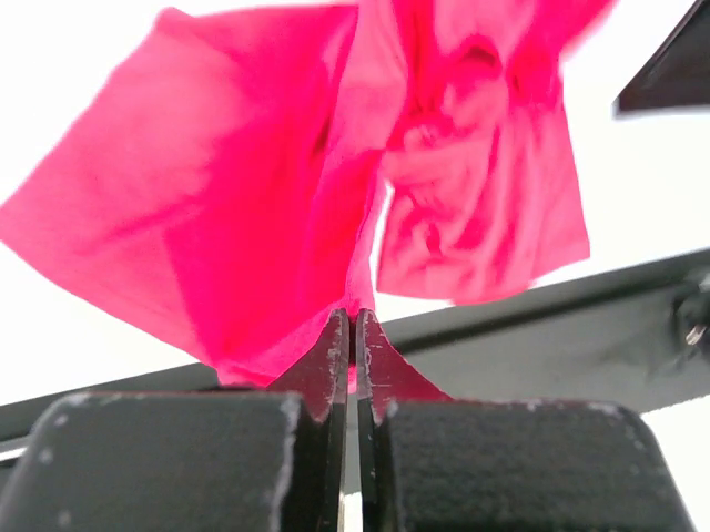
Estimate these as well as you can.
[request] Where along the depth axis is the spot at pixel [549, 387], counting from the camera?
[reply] Around 383 millimetres.
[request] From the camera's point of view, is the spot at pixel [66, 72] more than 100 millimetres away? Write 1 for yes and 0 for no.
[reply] 1
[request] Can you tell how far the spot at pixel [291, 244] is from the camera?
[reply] Depth: 332 millimetres.
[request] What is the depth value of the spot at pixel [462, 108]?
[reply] That's 318 millimetres.
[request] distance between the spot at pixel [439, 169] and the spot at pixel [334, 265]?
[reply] I'd say 107 millimetres.
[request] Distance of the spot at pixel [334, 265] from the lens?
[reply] 335 millimetres, roughly.
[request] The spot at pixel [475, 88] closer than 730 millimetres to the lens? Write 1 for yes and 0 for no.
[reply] 1
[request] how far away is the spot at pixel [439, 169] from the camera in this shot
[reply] It's about 323 millimetres away.
